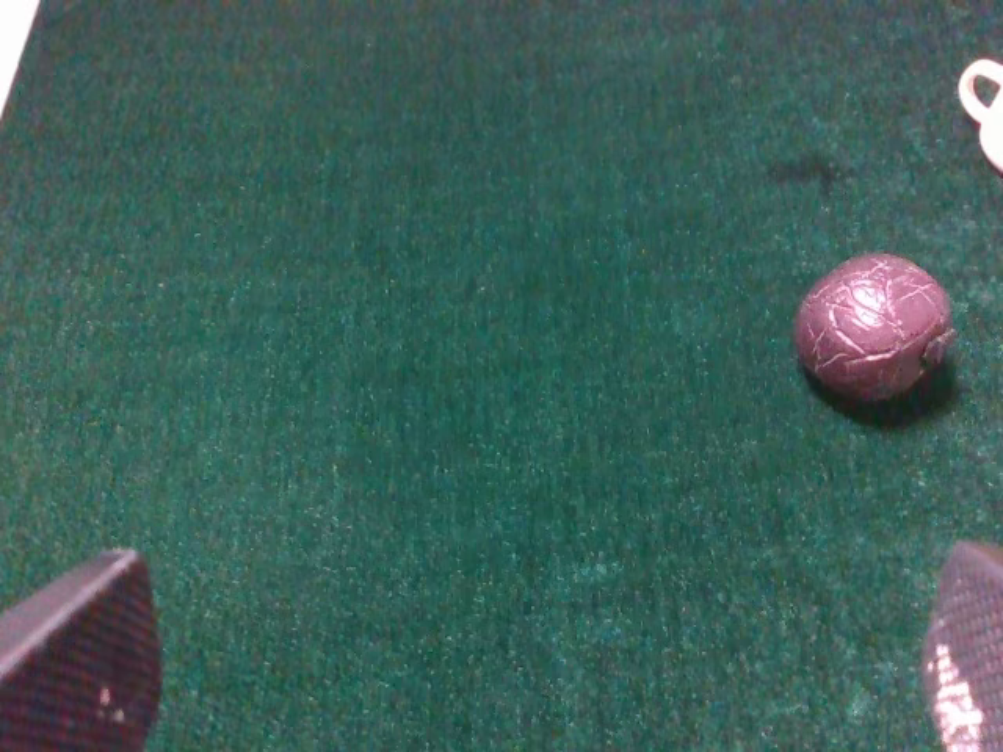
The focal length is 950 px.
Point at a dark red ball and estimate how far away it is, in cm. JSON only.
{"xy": [873, 325], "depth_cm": 37.8}
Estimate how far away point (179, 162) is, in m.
0.487
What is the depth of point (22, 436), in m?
0.401
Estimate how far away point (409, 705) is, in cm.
34.4
